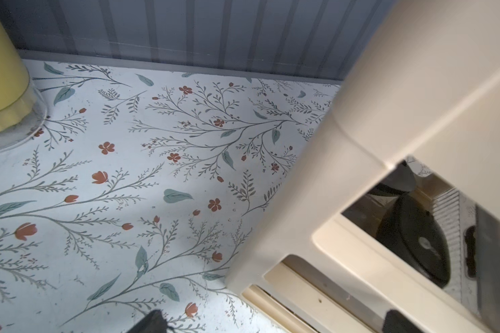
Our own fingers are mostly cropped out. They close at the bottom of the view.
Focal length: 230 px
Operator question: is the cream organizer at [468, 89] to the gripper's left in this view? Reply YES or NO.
NO
